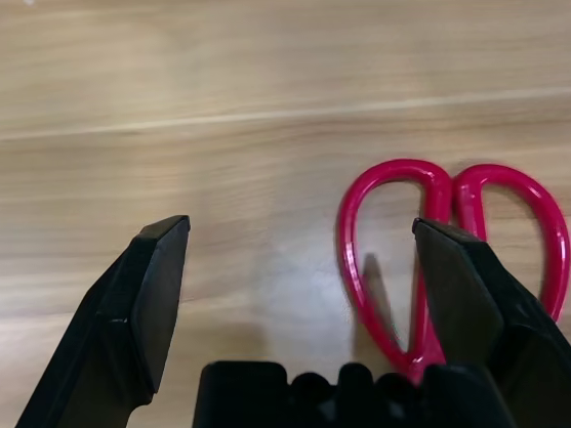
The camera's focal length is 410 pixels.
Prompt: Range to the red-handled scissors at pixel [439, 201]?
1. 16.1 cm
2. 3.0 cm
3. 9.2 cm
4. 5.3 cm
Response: 1.

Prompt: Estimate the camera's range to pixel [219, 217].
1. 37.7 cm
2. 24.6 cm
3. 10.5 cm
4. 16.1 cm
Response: 4.

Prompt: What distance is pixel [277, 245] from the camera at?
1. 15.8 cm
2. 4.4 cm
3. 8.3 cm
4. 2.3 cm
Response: 1.

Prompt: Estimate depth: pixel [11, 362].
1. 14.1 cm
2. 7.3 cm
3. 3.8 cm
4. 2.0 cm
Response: 1.

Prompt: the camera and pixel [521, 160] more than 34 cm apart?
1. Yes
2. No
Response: 2.

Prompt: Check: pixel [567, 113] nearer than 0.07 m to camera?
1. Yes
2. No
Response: 2.

